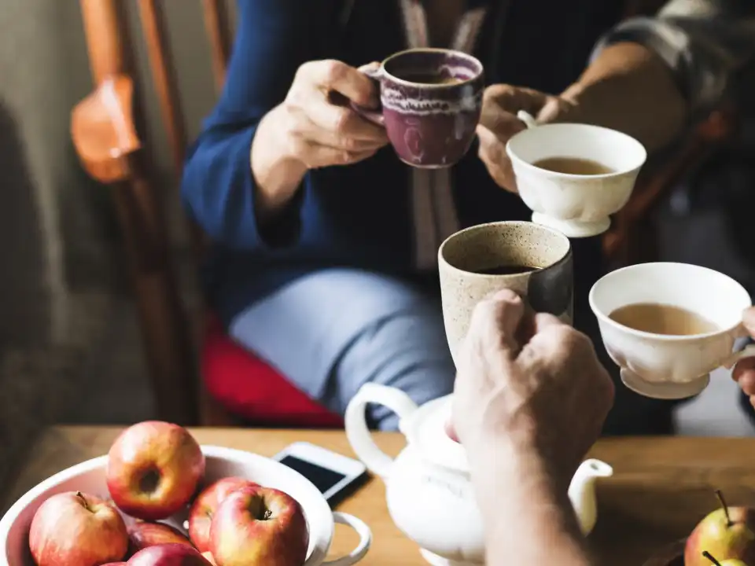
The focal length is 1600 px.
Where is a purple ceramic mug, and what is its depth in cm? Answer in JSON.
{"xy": [429, 104], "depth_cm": 120.0}
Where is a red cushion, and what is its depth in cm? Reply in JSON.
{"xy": [257, 387], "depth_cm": 152.0}
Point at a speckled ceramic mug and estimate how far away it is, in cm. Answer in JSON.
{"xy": [503, 269], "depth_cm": 109.0}
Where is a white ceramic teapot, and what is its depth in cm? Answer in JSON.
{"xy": [439, 479], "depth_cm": 116.4}
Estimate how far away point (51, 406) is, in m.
2.054
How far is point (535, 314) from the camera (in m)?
1.053
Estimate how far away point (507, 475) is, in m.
1.021
